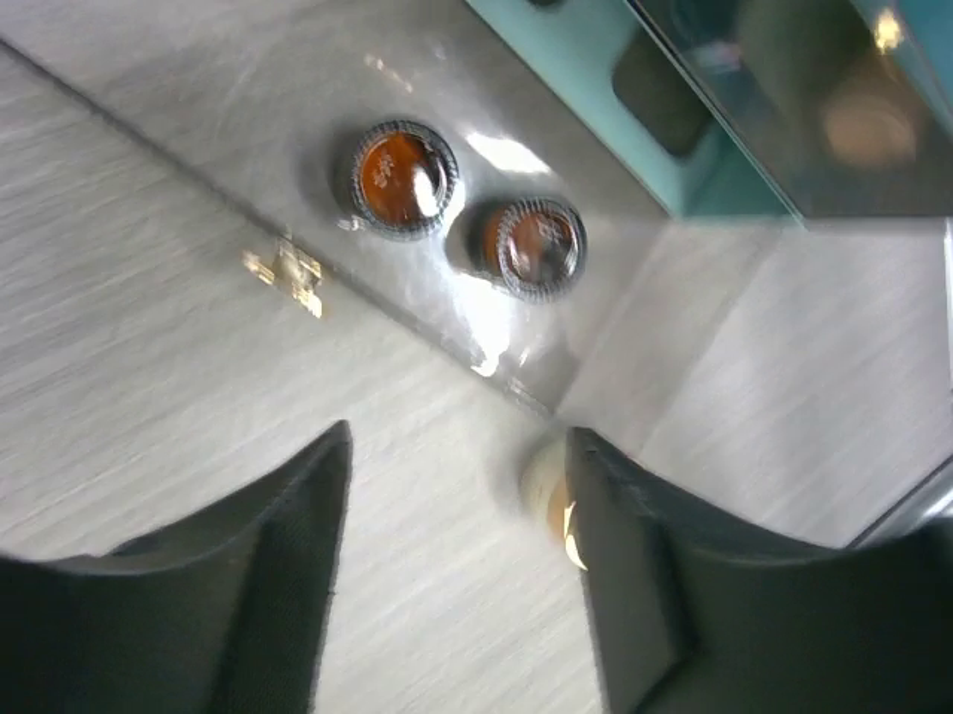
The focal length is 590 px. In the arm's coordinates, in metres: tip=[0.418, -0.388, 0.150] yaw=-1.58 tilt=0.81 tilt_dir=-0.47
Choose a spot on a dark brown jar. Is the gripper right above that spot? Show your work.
Dark brown jar: at (405, 174)
Where the gripper would land: (344, 355)
Offset right in the picture ≈ 0.019 m
Offset up in the picture ≈ 0.076 m
Picture right, in the arm's axes = (cos(yaw), sin(yaw)) = (cos(-1.58), sin(-1.58)) = (-0.009, -1.000)
Picture up, in the arm's axes = (-sin(yaw), cos(yaw)) = (1.000, -0.009)
Move = offset right · picture right + offset up · picture up = 0.019 · (-0.009, -1.000) + 0.076 · (1.000, -0.009) = (0.076, -0.020) m
New position = tip + move = (0.418, -0.388) + (0.076, -0.020) = (0.494, -0.408) m
Length of the move = √(0.076² + (-0.020)²) = 0.079 m
Lined up (within 0.02 m)? 0.079 ≥ 0.02, so no
